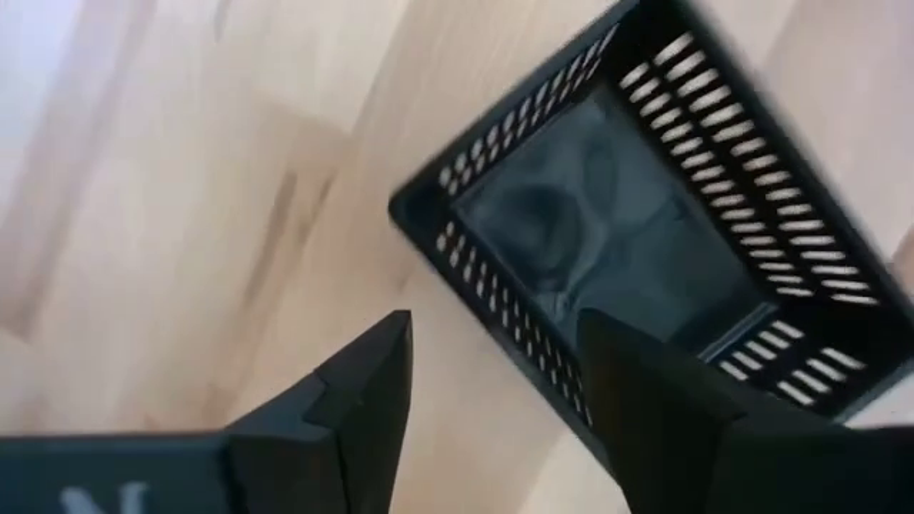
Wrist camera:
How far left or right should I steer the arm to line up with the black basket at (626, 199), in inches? right 2.4 inches
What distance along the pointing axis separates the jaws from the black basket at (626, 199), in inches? 3.7 inches
